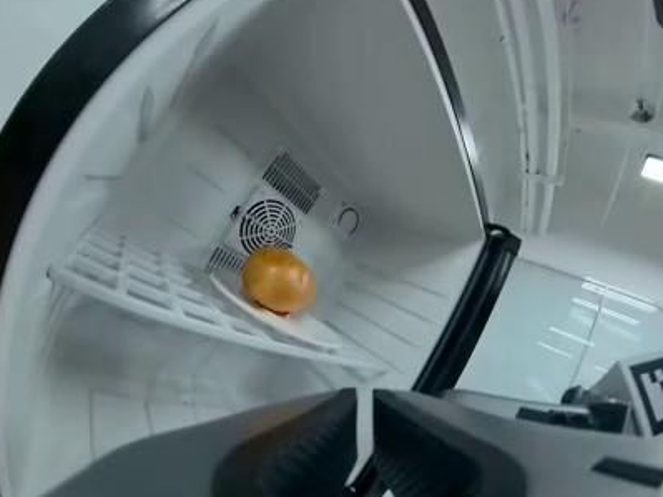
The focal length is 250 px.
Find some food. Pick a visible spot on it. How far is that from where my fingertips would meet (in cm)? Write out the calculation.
Where the fingertips would meet: at (387, 384), depth ≈ 11.0 cm
Food: at (278, 281), depth ≈ 22.7 cm
Ahead = object depth - fingertip depth = 22.7 - 11.0 = 11.7 cm
Right of the fingertips ≈ -9.4 cm
Down from the fingertips ≈ -4.2 cm
Distance = √(ahead² + right² + down²) = √(11.7² + (-9.4)² + (-4.2)²) = 15.6 cm
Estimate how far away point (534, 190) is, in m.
2.12
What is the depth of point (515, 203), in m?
2.52
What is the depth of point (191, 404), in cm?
26.6
